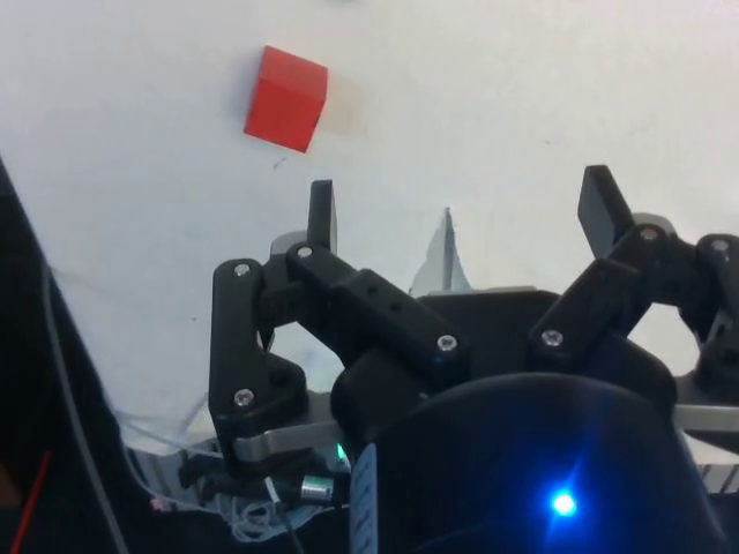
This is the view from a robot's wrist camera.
(1) Quick one: is the red cube @ (289, 100) under 0.03m wide?
A) No
B) Yes
Solution: A) No
(2) Work out how far the red cube @ (289, 100) is from the camera's viewpoint.
A) 0.51m
B) 0.33m
Solution: A) 0.51m
